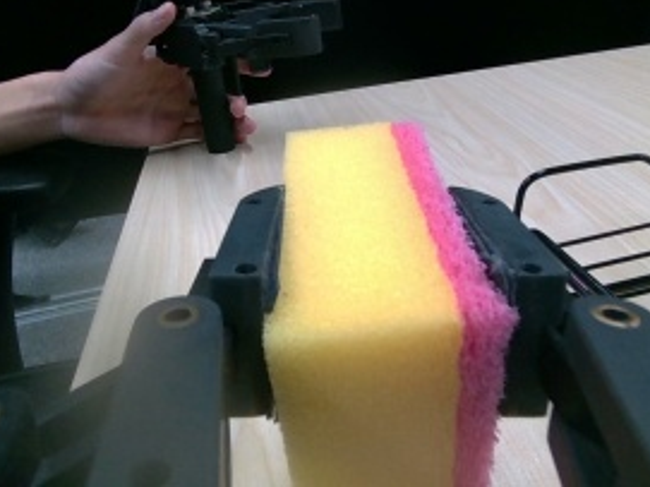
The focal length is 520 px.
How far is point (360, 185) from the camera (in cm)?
10.7
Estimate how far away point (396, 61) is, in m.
1.202
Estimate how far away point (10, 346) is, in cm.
47.2
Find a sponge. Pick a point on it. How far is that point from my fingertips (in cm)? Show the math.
Where the fingertips would meet: pixel (364, 228), depth ≈ 11.2 cm
Sponge: pixel (389, 325), depth ≈ 7.1 cm
Forward = object depth − fingertip depth = 7.1 − 11.2 = -4.1 cm
Right of the fingertips ≈ 0.0 cm
Down from the fingertips ≈ 1.1 cm
Total distance = √(forward² + right² + down²) = √((-4.1)² + 0.0² + 1.1²) = 4.2 cm
